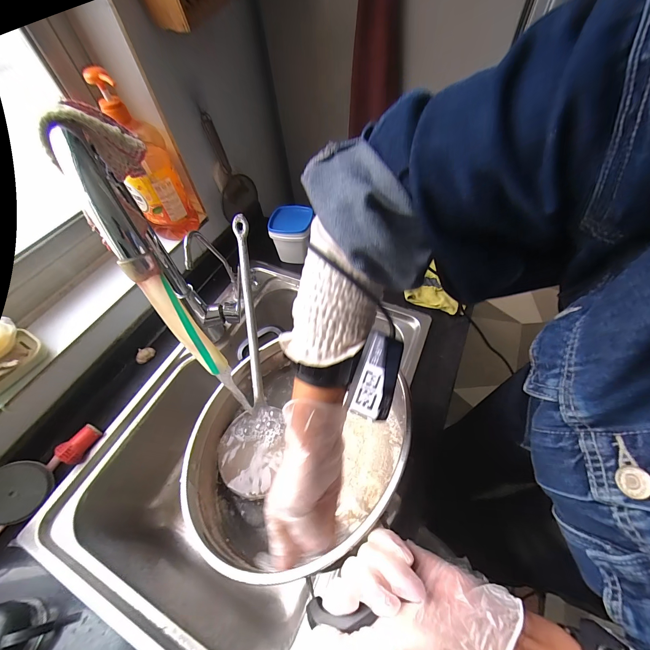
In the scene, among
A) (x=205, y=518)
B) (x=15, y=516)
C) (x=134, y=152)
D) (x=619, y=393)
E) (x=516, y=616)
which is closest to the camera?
(x=619, y=393)

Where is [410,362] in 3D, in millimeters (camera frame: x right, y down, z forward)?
(161, 70, 552)

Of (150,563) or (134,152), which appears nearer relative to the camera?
(134,152)

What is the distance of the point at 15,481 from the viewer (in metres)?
0.43

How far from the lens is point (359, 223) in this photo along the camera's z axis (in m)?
0.20

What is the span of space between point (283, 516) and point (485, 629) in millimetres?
148

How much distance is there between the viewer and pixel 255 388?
0.44 meters

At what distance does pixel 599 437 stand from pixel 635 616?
10.2 centimetres

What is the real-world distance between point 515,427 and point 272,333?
1.379 ft

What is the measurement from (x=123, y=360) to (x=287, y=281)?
359 mm

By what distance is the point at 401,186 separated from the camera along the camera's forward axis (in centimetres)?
20.0

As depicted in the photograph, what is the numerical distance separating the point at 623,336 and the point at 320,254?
0.18 metres

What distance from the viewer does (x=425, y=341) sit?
0.57 meters

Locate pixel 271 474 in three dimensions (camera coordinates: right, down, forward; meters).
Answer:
(-0.073, 0.201, 0.394)

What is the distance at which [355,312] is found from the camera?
0.788ft

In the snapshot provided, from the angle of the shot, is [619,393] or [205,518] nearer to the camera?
[619,393]

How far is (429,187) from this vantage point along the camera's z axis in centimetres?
18.4

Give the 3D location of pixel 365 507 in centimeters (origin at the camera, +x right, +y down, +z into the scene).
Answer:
(4.8, 21.7, 34.9)

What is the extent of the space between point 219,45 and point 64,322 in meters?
0.62

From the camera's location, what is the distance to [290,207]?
65.3cm

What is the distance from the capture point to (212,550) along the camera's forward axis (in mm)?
284

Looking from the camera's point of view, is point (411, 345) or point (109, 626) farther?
point (411, 345)

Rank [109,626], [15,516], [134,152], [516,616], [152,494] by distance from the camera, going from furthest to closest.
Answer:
1. [152,494]
2. [15,516]
3. [109,626]
4. [134,152]
5. [516,616]
